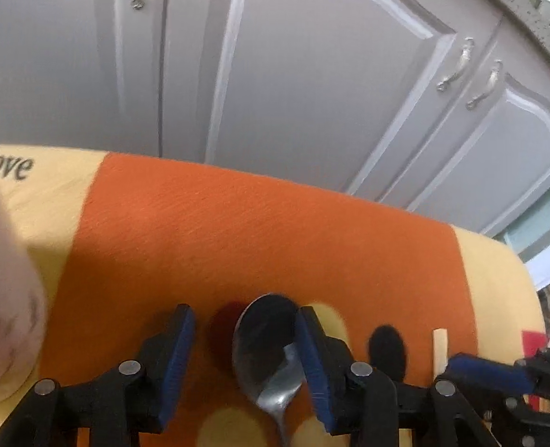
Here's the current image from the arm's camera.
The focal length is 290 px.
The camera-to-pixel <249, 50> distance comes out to 354mm.
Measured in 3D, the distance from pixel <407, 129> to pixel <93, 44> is 521mm.
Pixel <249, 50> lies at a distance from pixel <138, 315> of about 370mm.
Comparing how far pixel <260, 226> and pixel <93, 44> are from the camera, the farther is pixel <93, 44>.
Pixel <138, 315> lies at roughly 116mm from the camera.
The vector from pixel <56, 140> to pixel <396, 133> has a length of 652mm.
